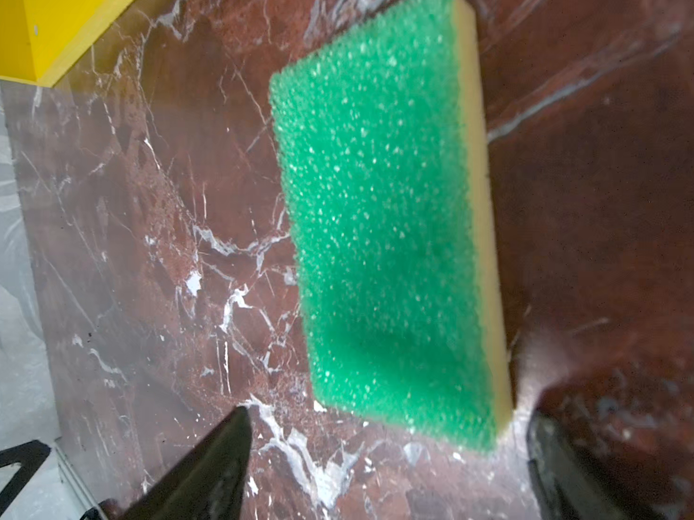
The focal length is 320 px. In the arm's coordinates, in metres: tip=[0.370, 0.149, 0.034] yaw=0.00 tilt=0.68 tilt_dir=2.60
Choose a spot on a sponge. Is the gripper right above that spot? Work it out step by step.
Sponge: at (379, 113)
Where the gripper would land: (397, 411)
Offset right in the image ≈ -0.005 m
Offset up in the image ≈ 0.084 m
Image right, in the arm's axes = (cos(yaw), sin(yaw)) = (cos(0.00), sin(0.00)) = (1.000, 0.000)
Image up, in the arm's axes = (-sin(yaw), cos(yaw)) = (0.000, 1.000)
Move = offset right × image right + offset up × image up = -0.005 × (1.000, 0.000) + 0.084 × (0.000, 1.000) = (-0.005, 0.084) m
Target = tip + move = (0.370, 0.149) + (-0.005, 0.084) = (0.365, 0.233) m
Distance to move = √((-0.005)² + 0.084²) = 0.084 m
Lined up (within 0.02 m)? 0.084 ≥ 0.02, so no
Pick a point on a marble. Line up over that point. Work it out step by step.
Marble: at (665, 70)
Where the gripper would land: (397, 411)
Offset right in the image ≈ 0.058 m
Offset up in the image ≈ 0.089 m
Image right, in the arm's axes = (cos(yaw), sin(yaw)) = (cos(0.00), sin(0.00)) = (1.000, 0.000)
Image up, in the arm's axes = (-sin(yaw), cos(yaw)) = (0.000, 1.000)
Move = offset right × image right + offset up × image up = 0.058 × (1.000, 0.000) + 0.089 × (0.000, 1.000) = (0.058, 0.089) m
Target = tip + move = (0.370, 0.149) + (0.058, 0.089) = (0.428, 0.238) m
Distance to move = √(0.058² + 0.089²) = 0.106 m
Lined up to begin with (within 0.02 m)? 0.106 ≥ 0.02, so no
